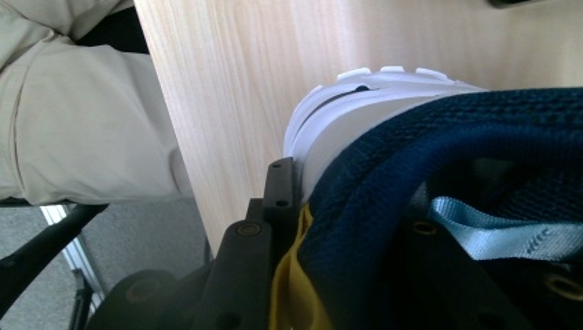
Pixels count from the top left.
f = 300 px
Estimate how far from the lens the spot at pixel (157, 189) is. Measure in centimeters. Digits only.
33.4
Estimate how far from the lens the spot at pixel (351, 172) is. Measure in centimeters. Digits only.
7.4
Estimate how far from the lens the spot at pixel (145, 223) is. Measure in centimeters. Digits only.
103.6
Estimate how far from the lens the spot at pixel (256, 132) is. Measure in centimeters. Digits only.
23.2
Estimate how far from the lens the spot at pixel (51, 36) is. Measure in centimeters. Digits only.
35.8
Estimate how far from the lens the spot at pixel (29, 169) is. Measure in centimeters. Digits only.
32.3
